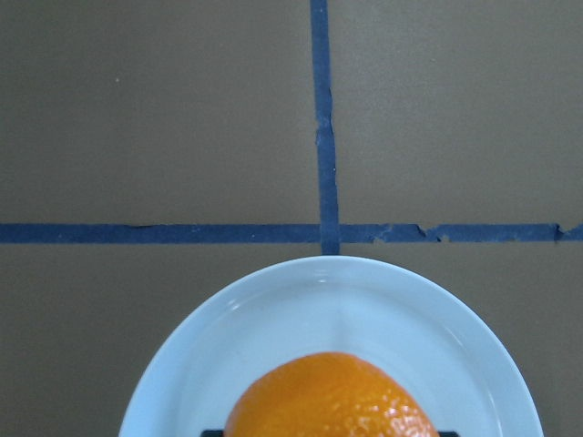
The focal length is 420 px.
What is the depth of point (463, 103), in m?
0.234
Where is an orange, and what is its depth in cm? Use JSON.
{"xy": [326, 393], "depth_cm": 14.0}
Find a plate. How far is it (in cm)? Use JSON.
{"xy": [373, 309], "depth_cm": 20.2}
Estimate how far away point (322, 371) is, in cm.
15.1
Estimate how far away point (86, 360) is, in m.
0.195
